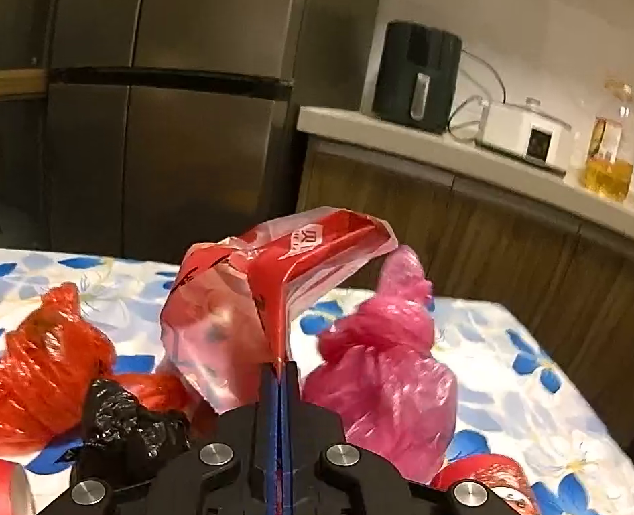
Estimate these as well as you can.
lens-to-translucent red printed plastic bag near (285, 278) distance (inches): 5.3
estimated depth of pixel (431, 457) (inches): 5.2
pixel (401, 126) depth from viewpoint (inches): 41.4
depth of pixel (17, 129) (inches): 35.6
